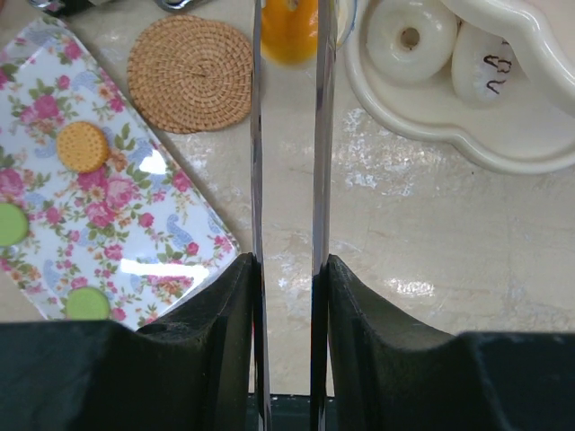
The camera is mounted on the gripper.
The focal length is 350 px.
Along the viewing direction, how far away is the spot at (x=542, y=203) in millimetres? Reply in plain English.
The camera is 329mm from the spot at (x=542, y=203).
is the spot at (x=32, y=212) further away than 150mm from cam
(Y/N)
Y
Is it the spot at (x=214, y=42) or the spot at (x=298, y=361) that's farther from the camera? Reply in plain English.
The spot at (x=298, y=361), I'd say.
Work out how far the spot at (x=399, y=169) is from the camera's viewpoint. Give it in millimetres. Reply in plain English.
Looks like 332mm.
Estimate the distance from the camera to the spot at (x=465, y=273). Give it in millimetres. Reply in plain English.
Looks like 343mm.
